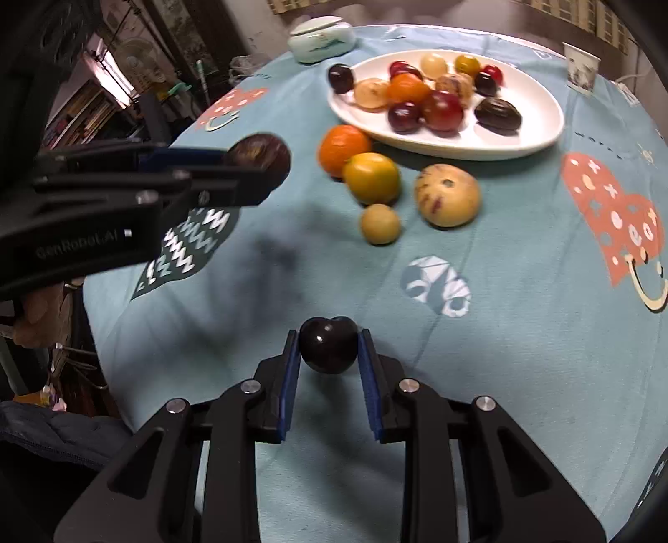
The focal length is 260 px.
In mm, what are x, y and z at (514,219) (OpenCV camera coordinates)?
(130, -38, 146)

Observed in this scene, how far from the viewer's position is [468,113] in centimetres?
19.4

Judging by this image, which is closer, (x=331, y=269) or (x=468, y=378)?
(x=468, y=378)

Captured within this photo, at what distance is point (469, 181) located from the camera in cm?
14.1

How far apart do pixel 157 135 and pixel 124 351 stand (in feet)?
6.82

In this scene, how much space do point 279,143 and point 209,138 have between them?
0.30 m

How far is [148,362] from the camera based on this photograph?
0.18 m

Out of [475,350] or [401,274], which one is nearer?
[475,350]

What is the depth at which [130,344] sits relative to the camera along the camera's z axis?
0.653 ft

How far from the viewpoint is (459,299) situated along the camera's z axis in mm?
139

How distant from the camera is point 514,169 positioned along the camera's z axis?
15.9 centimetres

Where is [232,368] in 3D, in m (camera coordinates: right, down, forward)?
(-0.068, 0.066, 0.160)

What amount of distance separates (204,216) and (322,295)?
16.4cm

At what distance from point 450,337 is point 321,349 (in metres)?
0.07

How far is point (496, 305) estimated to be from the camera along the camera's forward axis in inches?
5.12

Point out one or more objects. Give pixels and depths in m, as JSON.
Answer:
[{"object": "small dark plum", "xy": [329, 343], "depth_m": 0.114}]

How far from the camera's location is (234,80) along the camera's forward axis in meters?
0.96

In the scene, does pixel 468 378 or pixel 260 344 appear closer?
pixel 468 378
